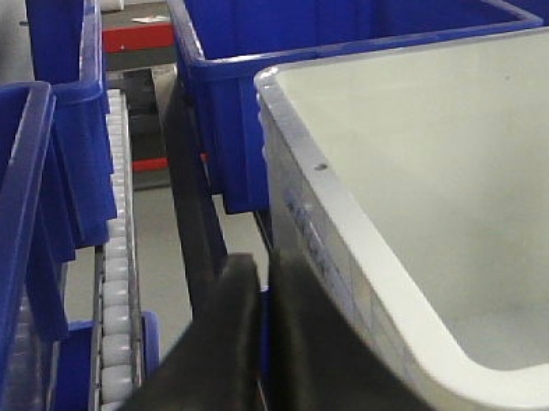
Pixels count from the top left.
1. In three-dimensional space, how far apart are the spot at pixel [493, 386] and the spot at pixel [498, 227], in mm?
331
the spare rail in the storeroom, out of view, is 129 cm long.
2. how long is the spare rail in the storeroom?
the spare rail is 129 cm long.
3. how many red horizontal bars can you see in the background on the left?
two of them
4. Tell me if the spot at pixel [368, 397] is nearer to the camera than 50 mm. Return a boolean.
False
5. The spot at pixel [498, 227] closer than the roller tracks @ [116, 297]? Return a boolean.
True
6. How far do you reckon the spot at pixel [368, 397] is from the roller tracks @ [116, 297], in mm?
563
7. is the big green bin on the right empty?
the big bin on the right is white, not green, and the part of it you can see looks empty.
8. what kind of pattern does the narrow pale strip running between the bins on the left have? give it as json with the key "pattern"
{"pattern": "a row of repeated small segments"}
